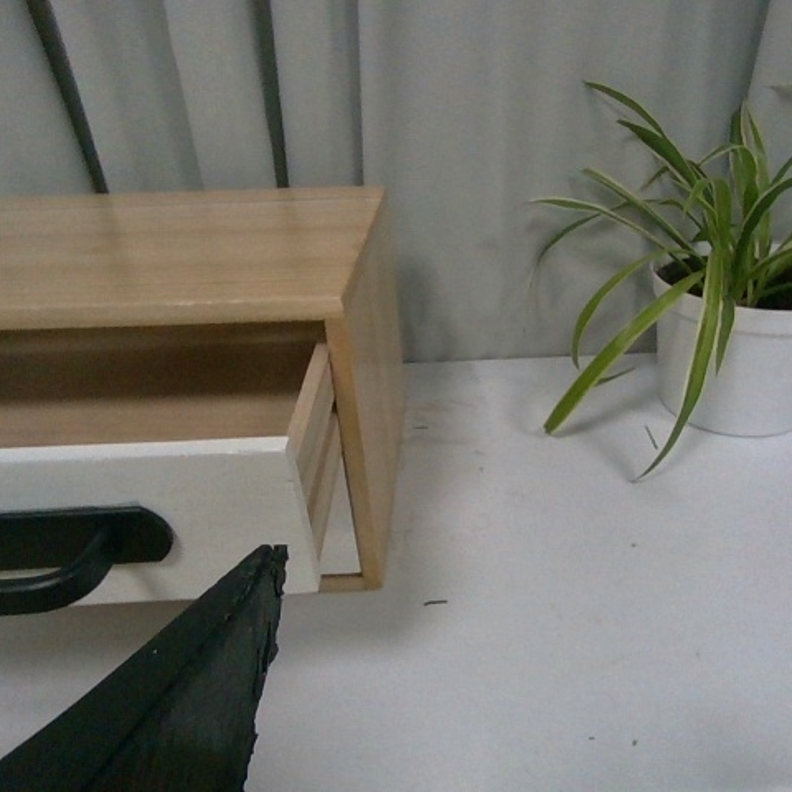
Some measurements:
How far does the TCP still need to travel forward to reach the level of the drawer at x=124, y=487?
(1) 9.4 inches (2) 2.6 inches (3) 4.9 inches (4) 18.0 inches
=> 3
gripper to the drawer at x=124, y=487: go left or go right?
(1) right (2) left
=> 2
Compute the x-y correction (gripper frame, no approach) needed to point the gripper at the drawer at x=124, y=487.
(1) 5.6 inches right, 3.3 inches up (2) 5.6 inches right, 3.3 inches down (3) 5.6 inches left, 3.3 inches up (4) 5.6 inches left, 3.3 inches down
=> 4
